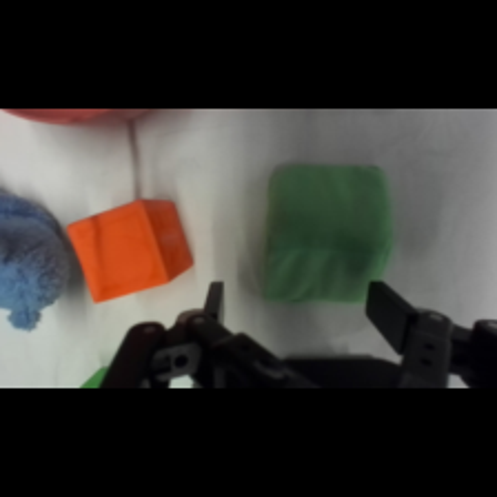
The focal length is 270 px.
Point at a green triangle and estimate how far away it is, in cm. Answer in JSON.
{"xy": [325, 234], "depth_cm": 15.6}
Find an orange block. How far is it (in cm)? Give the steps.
Position in the image: (129, 247)
Opposite edges: (118, 208), (145, 290)
Apparent size = √((145 - 118)² + (290 - 208)²) = 86 px
True size ≈ 5.5 cm
Distance = focal length · true size / apparent size = 270 · 5.5 / 86 = 17.3 cm
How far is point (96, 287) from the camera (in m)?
0.176
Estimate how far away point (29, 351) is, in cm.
25.0
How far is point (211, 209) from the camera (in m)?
0.211
